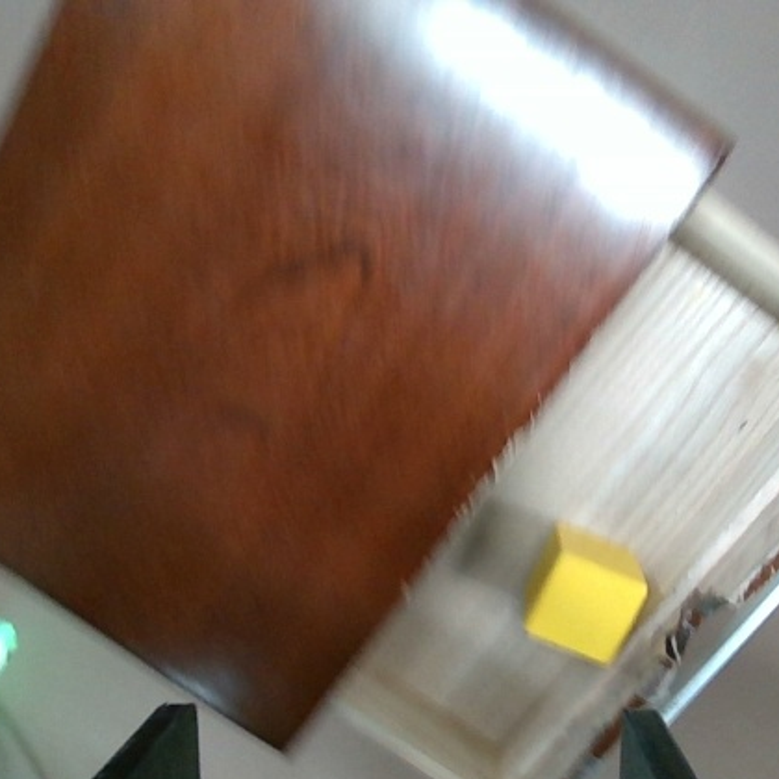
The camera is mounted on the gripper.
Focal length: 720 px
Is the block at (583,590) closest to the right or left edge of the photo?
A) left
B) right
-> B)
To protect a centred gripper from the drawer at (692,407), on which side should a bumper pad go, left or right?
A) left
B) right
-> B)
